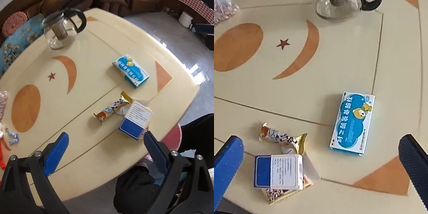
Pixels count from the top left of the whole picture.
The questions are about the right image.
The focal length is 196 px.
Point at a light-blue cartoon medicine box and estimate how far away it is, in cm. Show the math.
Position in the image: (352, 123)
Edge pixels: (336, 118), (369, 125)
Size in the image = sqrt((369 - 336)^2 + (125 - 118)^2) = 34 px
Physical size ≈ 5.9 cm
Depth = focal length * physical size / size in the image = 196 * 5.9 / 34 = 34.0 cm
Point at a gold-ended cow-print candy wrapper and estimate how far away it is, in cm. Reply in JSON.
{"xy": [283, 137], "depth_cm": 33.7}
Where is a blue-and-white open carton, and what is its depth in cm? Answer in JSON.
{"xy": [278, 170], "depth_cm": 29.7}
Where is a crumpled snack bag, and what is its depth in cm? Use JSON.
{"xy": [284, 193], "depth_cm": 29.3}
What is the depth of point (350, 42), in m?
0.454
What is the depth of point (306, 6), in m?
0.568
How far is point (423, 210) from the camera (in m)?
0.241
